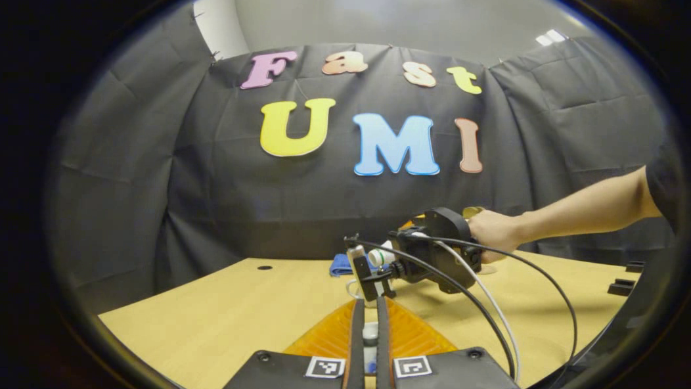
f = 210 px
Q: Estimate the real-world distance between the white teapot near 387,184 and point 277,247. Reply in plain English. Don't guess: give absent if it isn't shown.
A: absent
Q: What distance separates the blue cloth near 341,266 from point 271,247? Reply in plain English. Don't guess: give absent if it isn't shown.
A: I get 37.7 centimeters.
